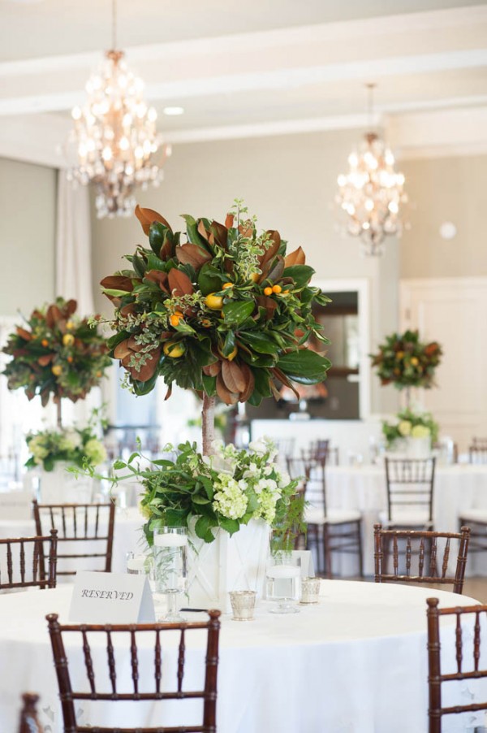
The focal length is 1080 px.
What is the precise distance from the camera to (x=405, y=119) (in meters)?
12.7

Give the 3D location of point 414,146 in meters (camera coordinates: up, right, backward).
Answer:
(2.62, 2.04, -12.87)

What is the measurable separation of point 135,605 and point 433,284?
10.7m

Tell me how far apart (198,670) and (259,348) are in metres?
0.93

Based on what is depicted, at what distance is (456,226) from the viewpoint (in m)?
13.0

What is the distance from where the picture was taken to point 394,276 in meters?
12.2

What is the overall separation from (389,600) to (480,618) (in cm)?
53

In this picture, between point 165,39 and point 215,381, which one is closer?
point 215,381

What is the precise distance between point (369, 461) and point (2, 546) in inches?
210

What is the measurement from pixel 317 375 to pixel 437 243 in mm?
10132

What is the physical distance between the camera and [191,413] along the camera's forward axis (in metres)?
13.5

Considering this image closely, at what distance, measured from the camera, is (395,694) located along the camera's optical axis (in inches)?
111

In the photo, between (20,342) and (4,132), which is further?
(4,132)

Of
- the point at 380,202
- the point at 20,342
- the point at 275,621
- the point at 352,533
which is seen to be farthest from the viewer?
the point at 380,202

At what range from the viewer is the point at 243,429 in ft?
43.7

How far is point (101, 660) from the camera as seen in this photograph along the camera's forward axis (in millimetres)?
2697

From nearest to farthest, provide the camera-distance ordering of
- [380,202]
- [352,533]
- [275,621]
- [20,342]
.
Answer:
1. [275,621]
2. [20,342]
3. [352,533]
4. [380,202]

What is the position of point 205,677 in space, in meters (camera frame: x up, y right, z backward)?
(-0.71, -0.09, -2.46)

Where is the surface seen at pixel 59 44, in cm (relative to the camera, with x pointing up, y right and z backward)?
(279, -160, -935)

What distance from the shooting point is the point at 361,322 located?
40.2 ft

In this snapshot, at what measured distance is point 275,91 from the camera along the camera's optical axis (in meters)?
11.4

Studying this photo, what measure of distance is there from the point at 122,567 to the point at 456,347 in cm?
787

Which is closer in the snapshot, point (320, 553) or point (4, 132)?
point (320, 553)
